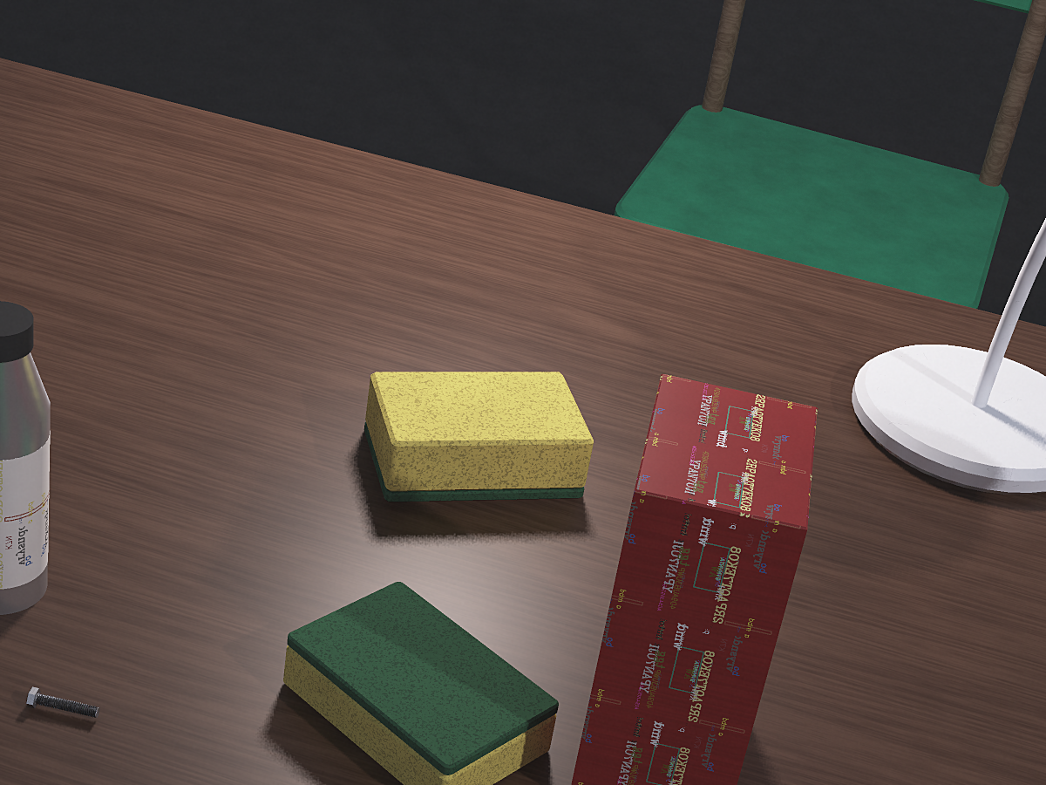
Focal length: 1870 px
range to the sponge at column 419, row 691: 81.2 cm
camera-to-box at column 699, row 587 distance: 74.2 cm
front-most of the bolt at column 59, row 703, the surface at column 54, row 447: the bolt at column 59, row 703
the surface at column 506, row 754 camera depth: 80.5 cm
